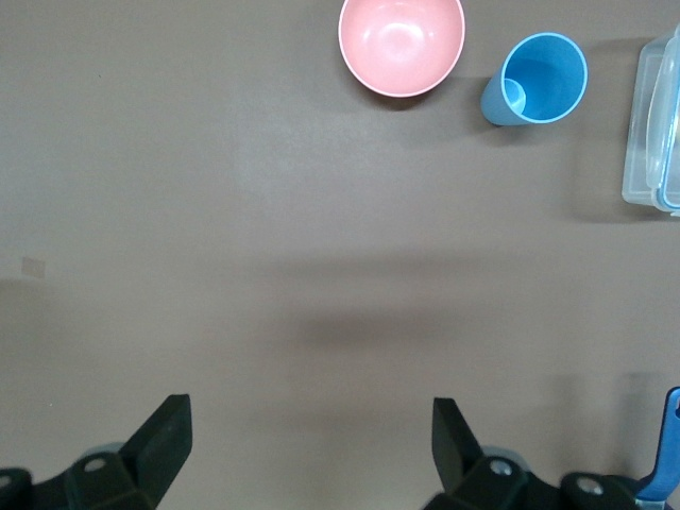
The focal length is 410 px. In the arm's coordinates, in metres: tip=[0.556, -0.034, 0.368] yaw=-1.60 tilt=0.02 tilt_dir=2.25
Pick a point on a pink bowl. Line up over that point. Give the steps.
Pink bowl: at (400, 45)
Spot straight below the gripper: (336, 265)
Gap right in the image: about 0.079 m
Gap up in the image: about 0.261 m
Image right, in the arm's axes = (cos(yaw), sin(yaw)) = (cos(-1.60), sin(-1.60)) = (-0.029, -1.000)
Image up, in the arm's axes = (-sin(yaw), cos(yaw)) = (1.000, -0.029)
Move = gap right * image right + gap up * image up = 0.079 * (-0.029, -1.000) + 0.261 * (1.000, -0.029) = (0.259, -0.087) m
Goal = tip + move = (0.556, -0.034) + (0.259, -0.087) = (0.815, -0.121) m
Distance to move = sqrt(0.259^2 + (-0.087)^2) = 0.273 m
Lined up before moving (within 0.02 m)? 0.273 >= 0.02, so no
